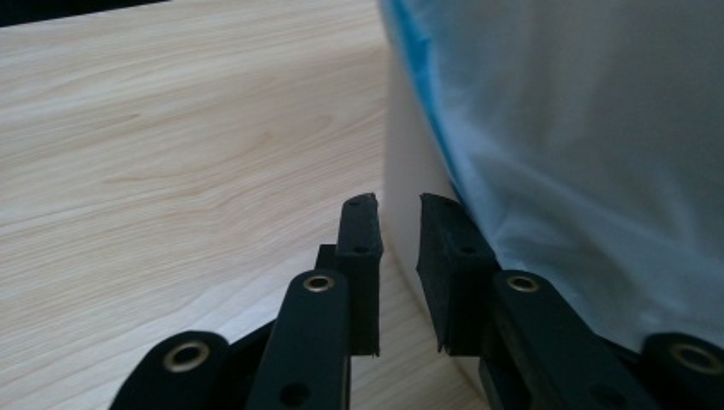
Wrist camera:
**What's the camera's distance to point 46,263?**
17.6 cm

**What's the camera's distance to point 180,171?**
21.8 cm

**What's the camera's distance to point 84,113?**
25.0 cm

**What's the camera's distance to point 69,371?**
14.7 cm

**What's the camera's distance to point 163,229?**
19.1 cm

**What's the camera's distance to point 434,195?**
10.8 cm

